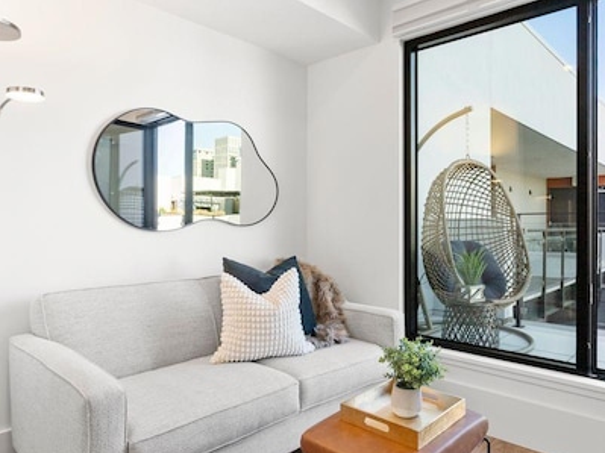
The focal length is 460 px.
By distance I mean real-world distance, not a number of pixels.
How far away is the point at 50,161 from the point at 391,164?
1.81 metres

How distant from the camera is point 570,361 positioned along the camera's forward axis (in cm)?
219

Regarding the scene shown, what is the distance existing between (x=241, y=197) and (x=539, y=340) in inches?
76.9

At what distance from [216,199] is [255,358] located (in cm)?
109

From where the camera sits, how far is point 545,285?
2315mm

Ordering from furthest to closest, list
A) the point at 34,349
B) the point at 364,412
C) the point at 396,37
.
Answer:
the point at 396,37
the point at 34,349
the point at 364,412

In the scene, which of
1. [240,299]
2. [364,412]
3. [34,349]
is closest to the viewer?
[364,412]

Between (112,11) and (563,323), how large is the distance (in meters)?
2.83

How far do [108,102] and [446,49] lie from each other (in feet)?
6.37

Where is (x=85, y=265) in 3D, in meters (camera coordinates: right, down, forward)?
(-1.04, 0.19, 2.41)

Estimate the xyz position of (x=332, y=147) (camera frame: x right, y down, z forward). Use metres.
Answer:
(0.22, -0.55, 3.20)

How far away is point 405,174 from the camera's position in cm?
287

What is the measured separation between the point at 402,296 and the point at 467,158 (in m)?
0.96

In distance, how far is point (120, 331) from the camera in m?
2.19

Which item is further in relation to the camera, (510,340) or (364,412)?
(510,340)

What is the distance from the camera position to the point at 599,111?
2.10m

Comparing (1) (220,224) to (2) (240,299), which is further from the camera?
(1) (220,224)

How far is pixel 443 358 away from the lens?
263 cm

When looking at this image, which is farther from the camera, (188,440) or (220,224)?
(220,224)

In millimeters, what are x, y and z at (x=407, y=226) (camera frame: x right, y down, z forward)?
(680, 0, 2876)

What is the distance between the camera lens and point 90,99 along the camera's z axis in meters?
2.42

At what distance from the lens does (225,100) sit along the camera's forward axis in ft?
9.57

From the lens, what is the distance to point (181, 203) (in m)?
2.72
